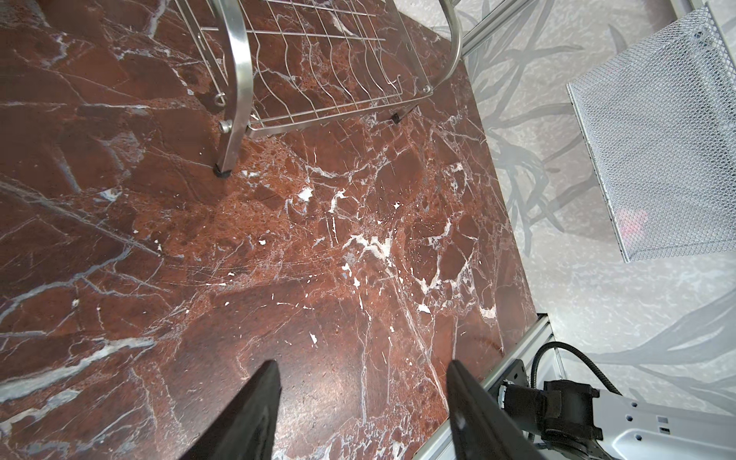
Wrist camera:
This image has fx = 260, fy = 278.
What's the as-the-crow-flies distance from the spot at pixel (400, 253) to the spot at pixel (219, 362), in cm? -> About 26.0 centimeters, straight-line.
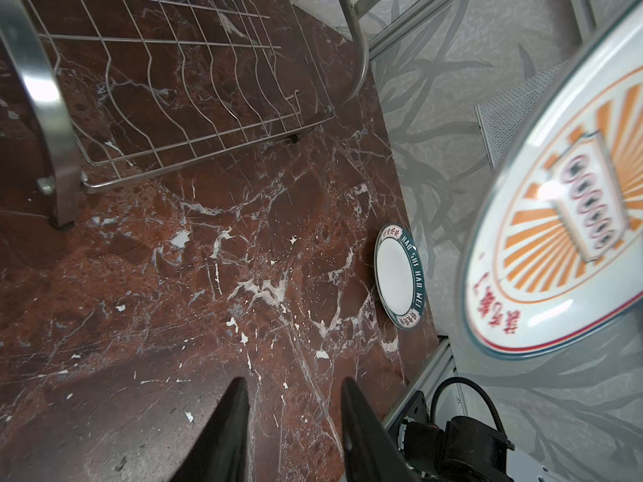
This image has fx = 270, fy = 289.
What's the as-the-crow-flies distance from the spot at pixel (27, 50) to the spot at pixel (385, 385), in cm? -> About 55.1 centimeters, straight-line.
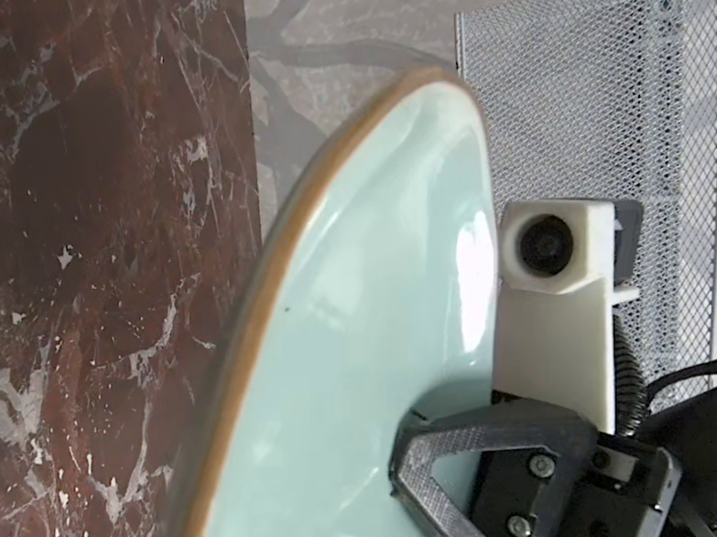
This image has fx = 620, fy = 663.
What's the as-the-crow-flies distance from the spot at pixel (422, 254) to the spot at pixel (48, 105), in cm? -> About 20.7 centimeters, straight-line.
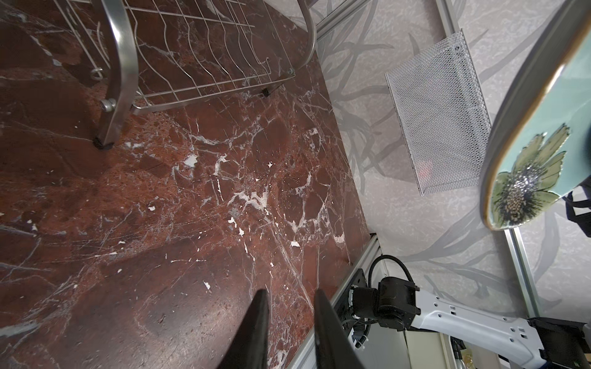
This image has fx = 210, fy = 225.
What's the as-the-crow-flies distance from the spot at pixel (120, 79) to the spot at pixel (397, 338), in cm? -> About 93.4 centimeters, straight-line.
